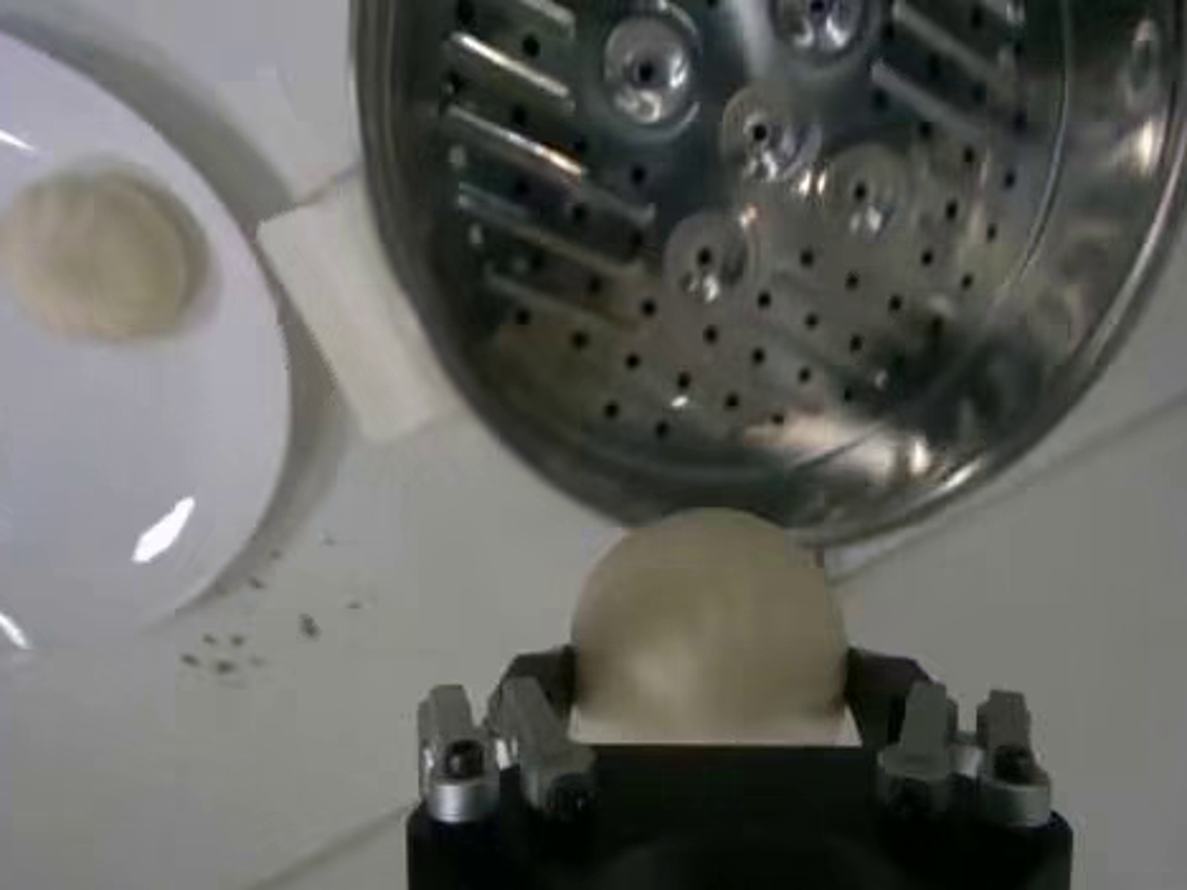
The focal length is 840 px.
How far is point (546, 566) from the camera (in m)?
0.54
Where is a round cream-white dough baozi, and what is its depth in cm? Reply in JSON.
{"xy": [90, 242], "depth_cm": 37.3}
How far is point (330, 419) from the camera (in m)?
0.47
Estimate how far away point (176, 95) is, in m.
0.40
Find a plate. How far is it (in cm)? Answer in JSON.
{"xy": [79, 510], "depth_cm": 45.2}
